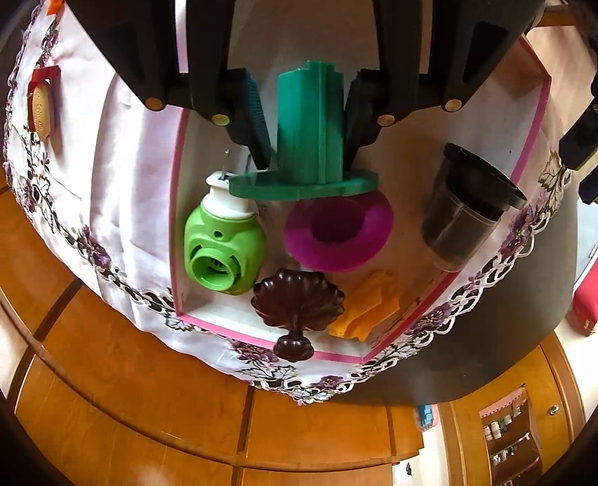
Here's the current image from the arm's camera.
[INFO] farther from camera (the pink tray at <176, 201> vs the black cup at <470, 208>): pink tray
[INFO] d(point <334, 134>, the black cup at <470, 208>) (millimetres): 77
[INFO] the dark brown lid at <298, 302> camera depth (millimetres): 139
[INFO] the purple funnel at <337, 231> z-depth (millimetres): 117
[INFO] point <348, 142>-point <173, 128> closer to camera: point <348, 142>
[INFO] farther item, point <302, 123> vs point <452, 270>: point <452, 270>
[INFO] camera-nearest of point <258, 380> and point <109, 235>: point <109, 235>
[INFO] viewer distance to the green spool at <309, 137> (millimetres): 87
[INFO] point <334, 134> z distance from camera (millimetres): 89
